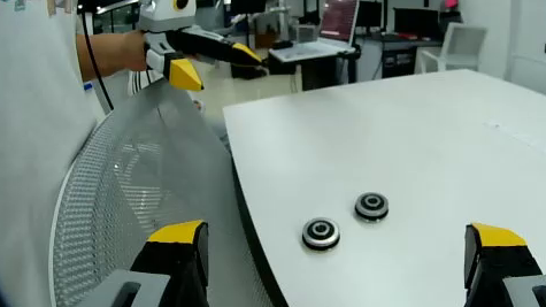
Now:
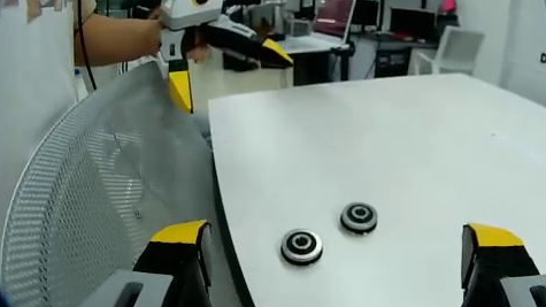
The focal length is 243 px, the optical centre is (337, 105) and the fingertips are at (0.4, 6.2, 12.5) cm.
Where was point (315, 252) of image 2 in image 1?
[333, 238]
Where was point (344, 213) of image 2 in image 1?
[358, 202]
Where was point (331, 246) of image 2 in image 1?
[347, 232]
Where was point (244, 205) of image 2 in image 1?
[264, 199]
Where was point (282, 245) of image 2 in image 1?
[303, 232]
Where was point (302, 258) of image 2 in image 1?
[322, 243]
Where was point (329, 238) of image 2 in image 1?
[345, 225]
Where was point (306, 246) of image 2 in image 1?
[325, 233]
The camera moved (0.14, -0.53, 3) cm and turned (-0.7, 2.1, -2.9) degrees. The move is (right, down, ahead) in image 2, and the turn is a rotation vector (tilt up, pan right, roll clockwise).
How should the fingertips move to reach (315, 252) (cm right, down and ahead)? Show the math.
Match in image 1: (333, 238)
Lens distortion: too large to triangulate
Estimated depth ≈ 20.9 cm
Right of the camera ≈ -2.2 cm
Down from the camera ≈ 14.6 cm
Offset = (right, down, depth) − fingertips = (-2.2, 14.6, 20.9) − (0.4, 6.2, 12.5) = (-2.6, 8.4, 8.4) cm
Between the fingers? no
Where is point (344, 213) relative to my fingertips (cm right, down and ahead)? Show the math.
Match in image 1: (358, 202)
Lens distortion: too large to triangulate
Estimated depth ≈ 26.4 cm
Right of the camera ≈ 0.8 cm
Down from the camera ≈ 12.5 cm
Offset = (right, down, depth) − fingertips = (0.8, 12.5, 26.4) − (0.4, 6.2, 12.5) = (0.4, 6.3, 13.9) cm
Between the fingers? no
